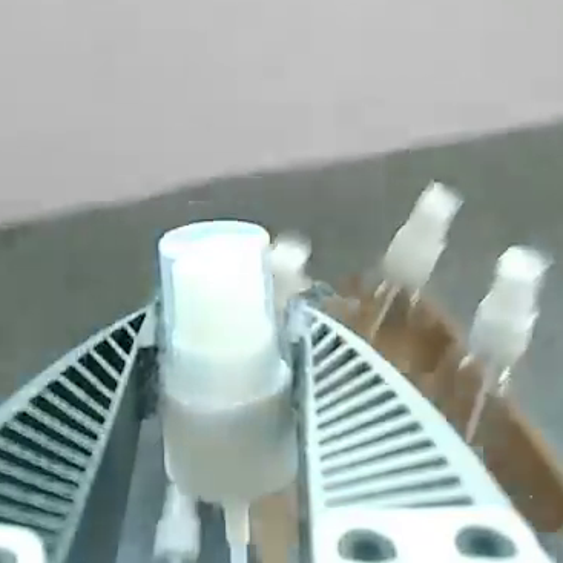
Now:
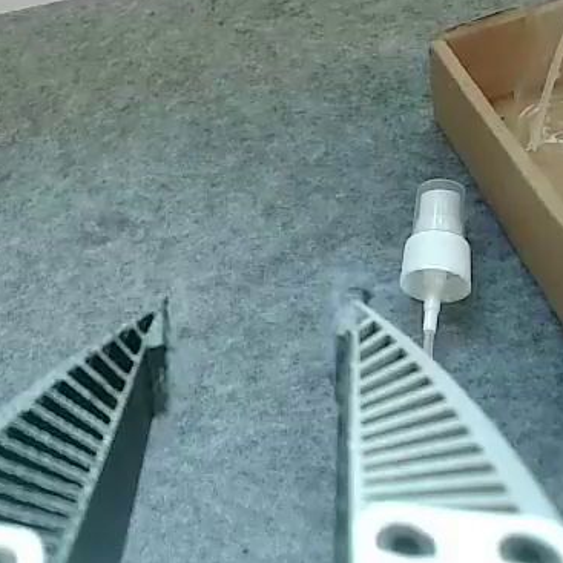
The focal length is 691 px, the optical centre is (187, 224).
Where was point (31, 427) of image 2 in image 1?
on the gripper
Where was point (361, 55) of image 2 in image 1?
hidden
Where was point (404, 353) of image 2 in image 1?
on the gripper
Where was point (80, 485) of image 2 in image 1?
on the gripper
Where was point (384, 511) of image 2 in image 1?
on the gripper
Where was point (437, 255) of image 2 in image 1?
[182, 538]
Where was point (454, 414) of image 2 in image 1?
on the gripper
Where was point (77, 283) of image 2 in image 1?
out of view
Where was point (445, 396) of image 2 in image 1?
on the gripper
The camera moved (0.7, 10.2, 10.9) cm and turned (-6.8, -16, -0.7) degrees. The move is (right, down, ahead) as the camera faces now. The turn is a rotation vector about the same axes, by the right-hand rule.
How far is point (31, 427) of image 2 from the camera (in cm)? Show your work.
In image 1: it moves with the camera, so can't triangulate
Estimated depth ≈ 9.9 cm
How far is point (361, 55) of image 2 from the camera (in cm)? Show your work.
In image 1: hidden, so can't triangulate
Estimated depth ≈ 33.7 cm
